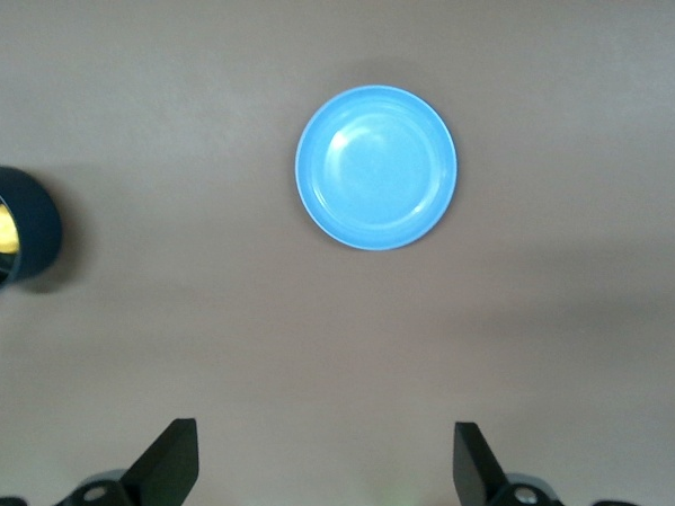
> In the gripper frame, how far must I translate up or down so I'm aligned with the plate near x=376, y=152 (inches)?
6.5in up
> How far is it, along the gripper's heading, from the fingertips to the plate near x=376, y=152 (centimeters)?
approximately 41.0cm
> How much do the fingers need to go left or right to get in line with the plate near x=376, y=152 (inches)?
1.5in to the right
